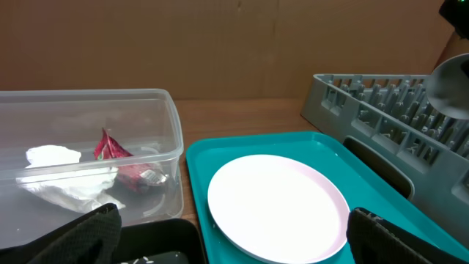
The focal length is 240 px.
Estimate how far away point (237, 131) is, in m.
0.503
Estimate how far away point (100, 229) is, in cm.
8.1
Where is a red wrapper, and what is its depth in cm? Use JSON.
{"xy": [139, 175], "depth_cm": 24.6}
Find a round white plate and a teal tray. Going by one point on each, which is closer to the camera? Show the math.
Round white plate: pixel (279, 207), depth ≈ 32.0 cm
Teal tray: pixel (311, 147), depth ≈ 47.2 cm
Depths: 32.0 < 47.2
Closer: round white plate
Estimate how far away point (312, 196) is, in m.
0.343
